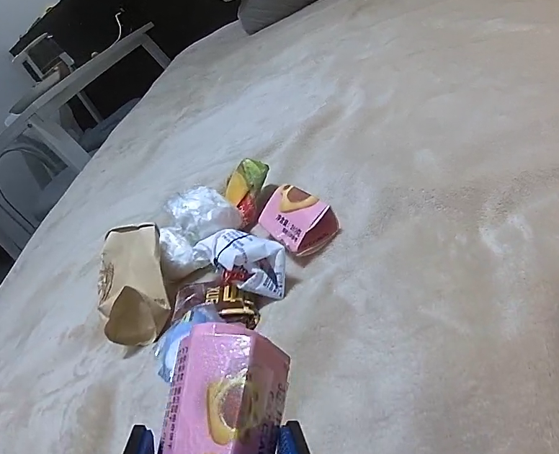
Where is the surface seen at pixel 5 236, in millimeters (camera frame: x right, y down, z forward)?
(-984, -8, 1393)

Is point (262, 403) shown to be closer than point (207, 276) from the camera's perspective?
Yes

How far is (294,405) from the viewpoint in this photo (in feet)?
0.723

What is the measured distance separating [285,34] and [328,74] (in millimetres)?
502

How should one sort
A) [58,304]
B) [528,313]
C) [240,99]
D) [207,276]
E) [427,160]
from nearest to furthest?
[528,313] → [427,160] → [207,276] → [58,304] → [240,99]

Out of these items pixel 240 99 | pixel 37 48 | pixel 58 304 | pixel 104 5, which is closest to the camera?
pixel 58 304

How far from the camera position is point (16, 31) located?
1.879 m

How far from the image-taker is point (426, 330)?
0.707 feet

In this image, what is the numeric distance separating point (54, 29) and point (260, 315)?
217.1 centimetres

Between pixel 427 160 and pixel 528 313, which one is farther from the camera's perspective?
pixel 427 160

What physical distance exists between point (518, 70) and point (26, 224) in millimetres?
1644

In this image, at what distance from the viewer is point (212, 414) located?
0.101 meters

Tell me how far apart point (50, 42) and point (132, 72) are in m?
0.475

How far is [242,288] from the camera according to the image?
0.942ft

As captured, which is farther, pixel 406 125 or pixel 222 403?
pixel 406 125

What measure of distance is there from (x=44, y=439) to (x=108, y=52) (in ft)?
4.824

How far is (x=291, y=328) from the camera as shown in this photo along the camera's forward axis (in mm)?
260

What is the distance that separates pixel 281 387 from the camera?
117 millimetres

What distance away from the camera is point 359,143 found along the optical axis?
39.4cm

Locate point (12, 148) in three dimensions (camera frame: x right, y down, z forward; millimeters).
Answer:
(-1056, -378, 1561)

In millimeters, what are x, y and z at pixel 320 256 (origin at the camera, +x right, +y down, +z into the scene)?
(28, 20, 305)

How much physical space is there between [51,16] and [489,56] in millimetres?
2087

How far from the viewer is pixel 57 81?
119.1 centimetres
